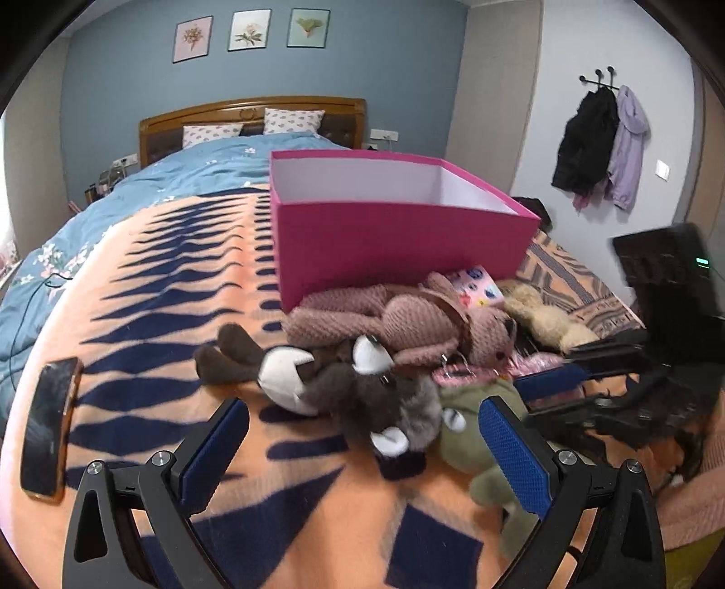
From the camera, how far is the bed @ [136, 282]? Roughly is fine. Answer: The range from the camera to the bed @ [136, 282] is 10 in.
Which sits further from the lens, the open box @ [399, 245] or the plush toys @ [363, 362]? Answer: Looking at the plush toys @ [363, 362] and the open box @ [399, 245], the one further back is the open box.
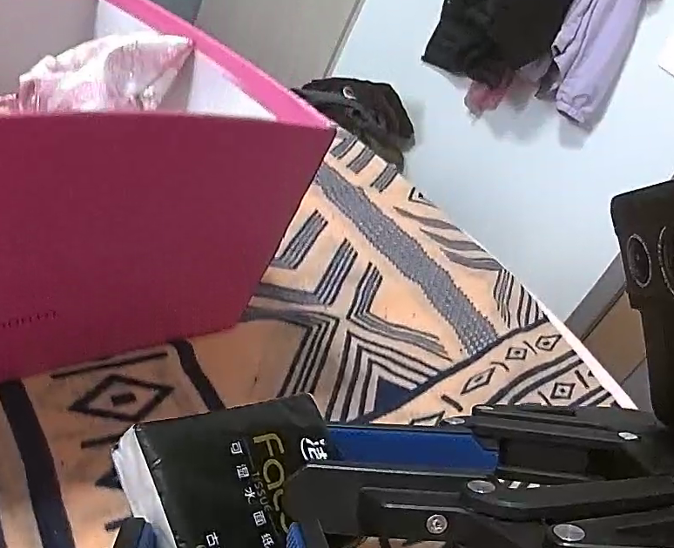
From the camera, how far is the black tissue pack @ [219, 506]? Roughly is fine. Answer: The range from the camera to the black tissue pack @ [219, 506] is 4 in.
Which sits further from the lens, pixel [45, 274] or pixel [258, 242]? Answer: Looking at pixel [258, 242] and pixel [45, 274], the one further back is pixel [258, 242].
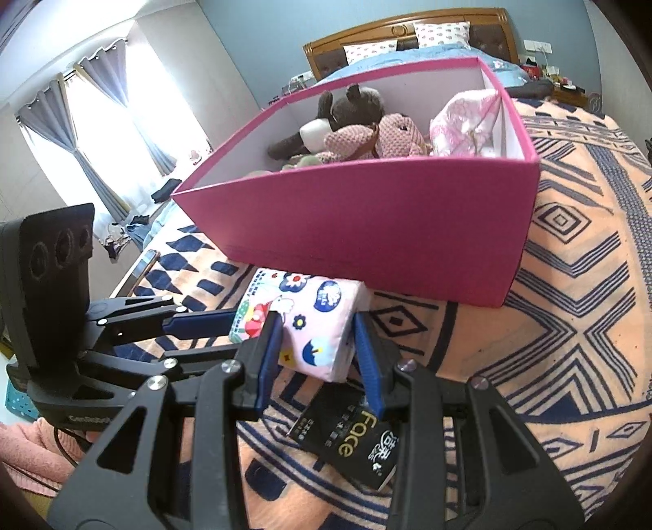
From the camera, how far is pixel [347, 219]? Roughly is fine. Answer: The range from the camera to pixel [347, 219] is 5 in.
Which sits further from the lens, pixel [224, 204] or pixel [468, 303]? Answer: Looking at pixel [468, 303] and pixel [224, 204], the one further back is pixel [224, 204].
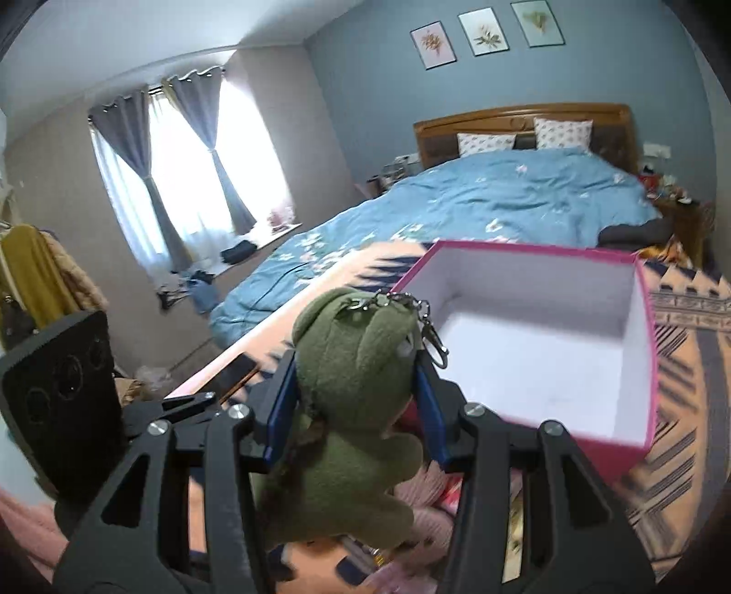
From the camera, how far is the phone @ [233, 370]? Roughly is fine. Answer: The range from the camera to the phone @ [233, 370] is 18 in.
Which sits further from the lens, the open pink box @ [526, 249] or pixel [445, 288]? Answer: Looking at pixel [445, 288] and the open pink box @ [526, 249], the one further back is pixel [445, 288].
